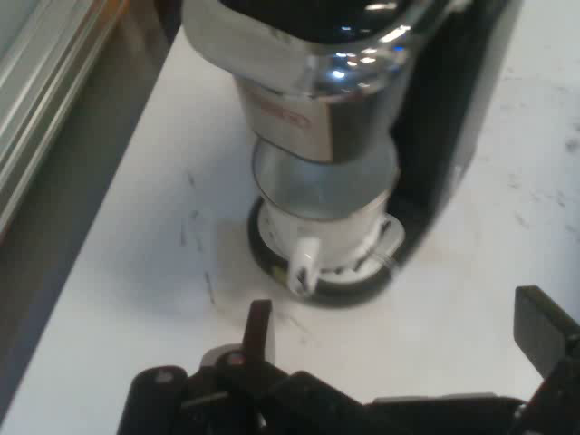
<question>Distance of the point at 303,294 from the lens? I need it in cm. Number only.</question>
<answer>33.1</answer>
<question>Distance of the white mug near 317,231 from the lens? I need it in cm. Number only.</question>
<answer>31.4</answer>
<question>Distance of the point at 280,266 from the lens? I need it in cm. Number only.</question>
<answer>36.8</answer>
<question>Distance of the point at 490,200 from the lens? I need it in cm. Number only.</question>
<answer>41.4</answer>
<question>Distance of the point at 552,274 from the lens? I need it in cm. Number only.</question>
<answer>38.3</answer>
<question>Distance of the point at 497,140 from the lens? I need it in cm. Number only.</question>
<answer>44.1</answer>
